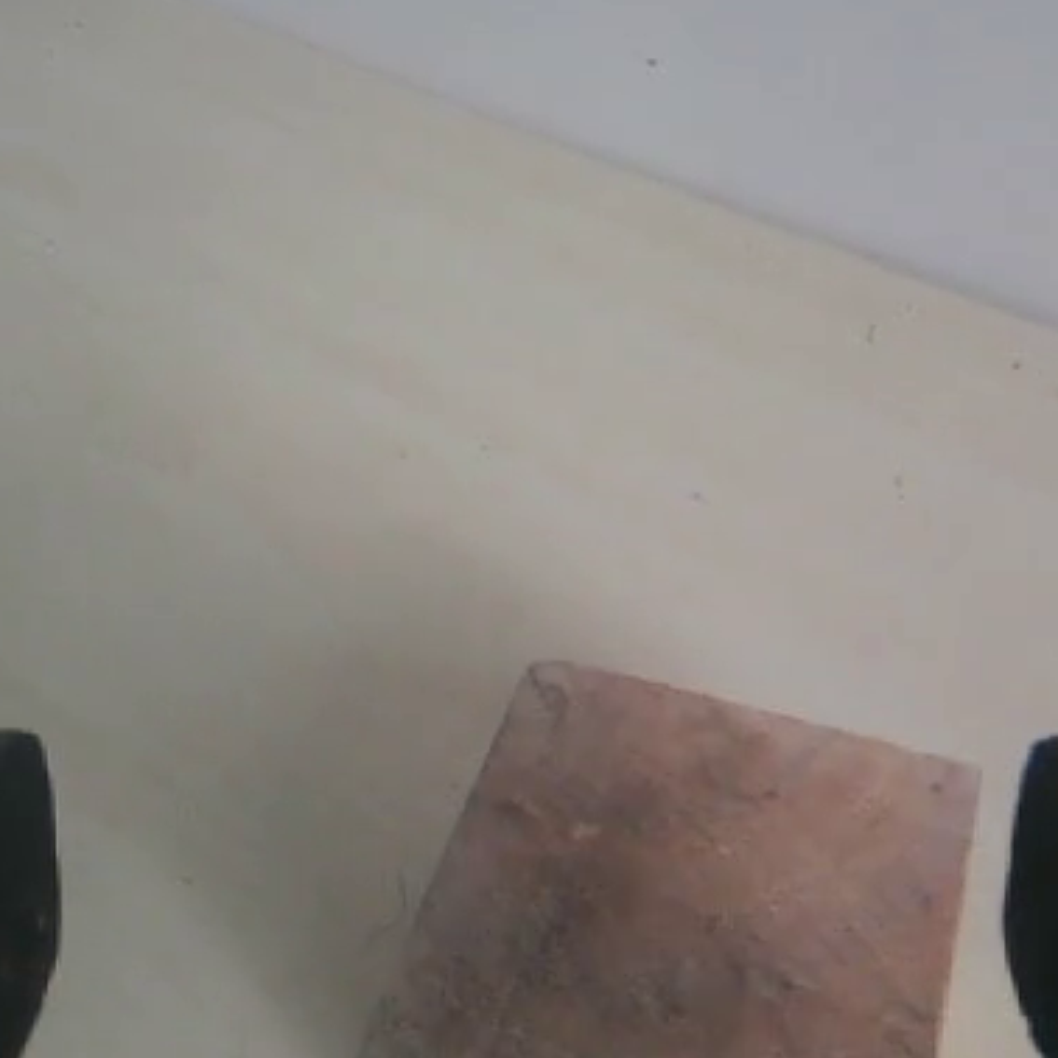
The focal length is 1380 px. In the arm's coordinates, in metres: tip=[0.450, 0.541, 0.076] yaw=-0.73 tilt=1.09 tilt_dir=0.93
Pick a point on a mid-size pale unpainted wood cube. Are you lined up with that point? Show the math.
Mid-size pale unpainted wood cube: pixel (675, 927)
Going straight down, the gripper lands at: (578, 1000)
Gap right in the image ≈ 0.011 m
Gap up in the image ≈ 0.009 m
Image right, in the arm's axes = (cos(yaw), sin(yaw)) = (cos(-0.73), sin(-0.73)) = (0.745, -0.667)
Image up, in the arm's axes = (-sin(yaw), cos(yaw)) = (0.667, 0.745)
Move = gap right * image right + gap up * image up = 0.011 * (0.745, -0.667) + 0.009 * (0.667, 0.745) = (0.014, -0.001) m
New position = tip + move = (0.450, 0.541) + (0.014, -0.001) = (0.464, 0.540) m
Length of the move = sqrt(0.014^2 + (-0.001)^2) = 0.014 m
Lined up (within 0.02 m)? 0.014 < 0.02, so yes
